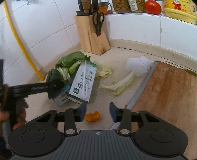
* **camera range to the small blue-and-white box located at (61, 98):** 24.5 cm
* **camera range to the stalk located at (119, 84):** 25.4 cm
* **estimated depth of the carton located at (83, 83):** 23.4 cm
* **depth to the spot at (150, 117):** 7.5 cm
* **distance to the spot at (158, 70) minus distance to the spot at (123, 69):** -8.3 cm
